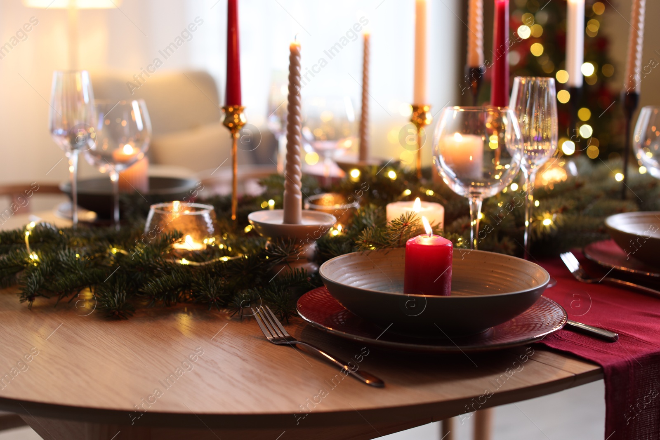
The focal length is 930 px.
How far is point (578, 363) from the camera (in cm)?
91.1
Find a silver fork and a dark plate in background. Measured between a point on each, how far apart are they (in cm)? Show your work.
Silver fork: at (289, 340), depth ≈ 95.9 cm
Dark plate in background: at (103, 192), depth ≈ 147.5 cm
Difference in the image plane ≈ 35.8 cm
Depth difference = 147.5 - 95.9 = 51.6 cm
Total distance = √(difference in the image plane² + depth difference²) = √(35.8² + 51.6²) = 62.8 cm
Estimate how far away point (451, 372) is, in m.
0.893
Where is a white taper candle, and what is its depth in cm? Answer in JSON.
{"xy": [293, 142], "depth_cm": 109.7}
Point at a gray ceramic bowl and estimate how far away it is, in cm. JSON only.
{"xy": [422, 313], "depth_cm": 89.4}
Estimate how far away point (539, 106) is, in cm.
113.9
